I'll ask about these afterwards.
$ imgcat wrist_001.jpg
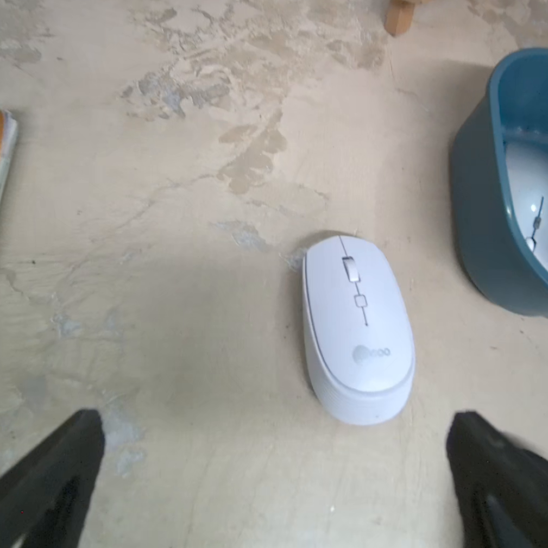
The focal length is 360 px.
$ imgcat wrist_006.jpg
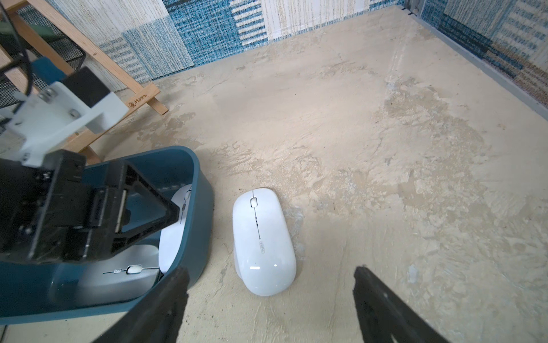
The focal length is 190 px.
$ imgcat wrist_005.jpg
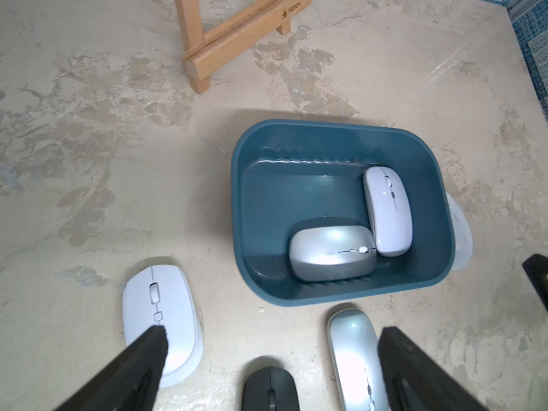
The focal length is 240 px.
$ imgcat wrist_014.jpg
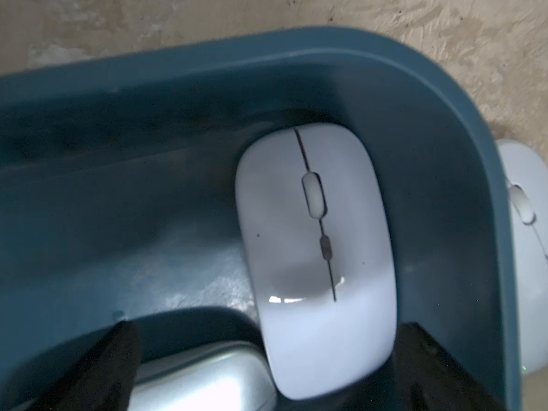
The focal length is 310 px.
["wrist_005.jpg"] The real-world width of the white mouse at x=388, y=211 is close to 56 millimeters.
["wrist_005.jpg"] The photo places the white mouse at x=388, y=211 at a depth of 289 millimeters.
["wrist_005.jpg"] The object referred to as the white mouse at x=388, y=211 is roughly 109 millimeters long.
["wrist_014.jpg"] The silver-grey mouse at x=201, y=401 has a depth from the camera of 117 millimeters.
